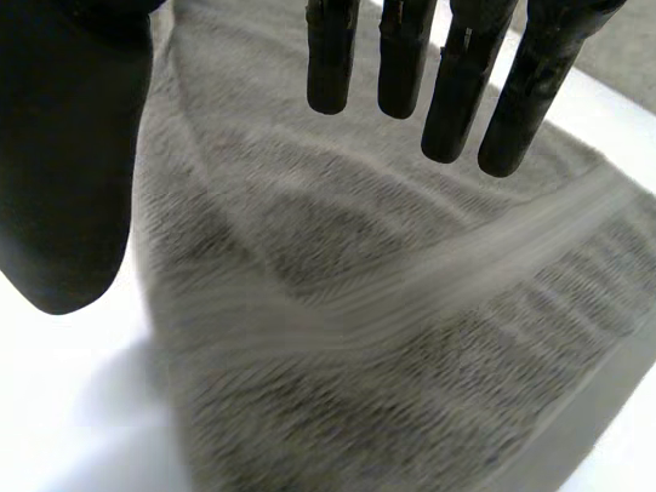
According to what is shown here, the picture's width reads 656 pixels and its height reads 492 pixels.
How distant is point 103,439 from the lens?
0.530ft

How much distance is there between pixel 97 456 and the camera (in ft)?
0.52

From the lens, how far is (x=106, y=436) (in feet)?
0.53

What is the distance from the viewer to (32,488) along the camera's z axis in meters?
0.15

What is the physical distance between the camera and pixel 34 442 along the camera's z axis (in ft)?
0.51

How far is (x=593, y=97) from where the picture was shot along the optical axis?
2.005 ft

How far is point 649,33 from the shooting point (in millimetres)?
609
